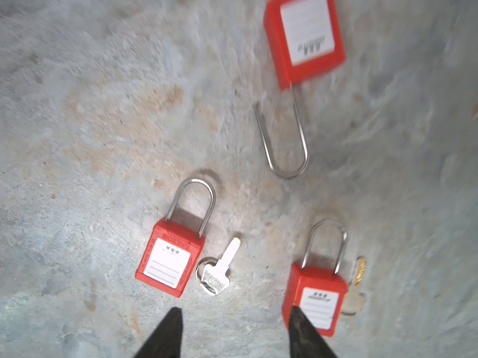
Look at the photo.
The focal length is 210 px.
If this photo were mirrored horizontally, which would appear on the left, the key at pixel x=353, y=302 or the red padlock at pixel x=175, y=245?
a: the red padlock
b: the key
b
If the photo is rotated 180 degrees, on which side of the key at pixel x=353, y=302 does the red padlock appear, left or right?
a: right
b: left
a
